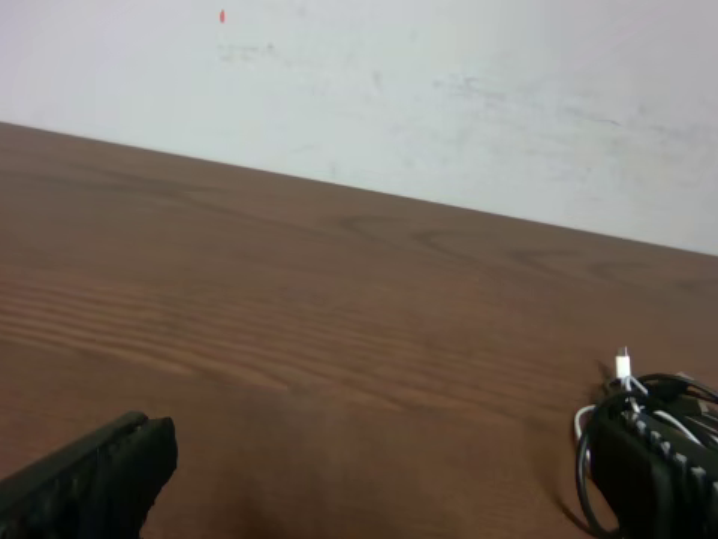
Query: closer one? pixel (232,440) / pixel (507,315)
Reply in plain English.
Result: Weighing pixel (232,440) against pixel (507,315) for camera distance, the nearer is pixel (232,440).
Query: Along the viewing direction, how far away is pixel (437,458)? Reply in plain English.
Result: The image puts pixel (437,458) at a depth of 29.3 cm.
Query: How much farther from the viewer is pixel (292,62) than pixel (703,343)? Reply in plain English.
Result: From the viewpoint, pixel (292,62) is farther than pixel (703,343) by approximately 10.9 cm.
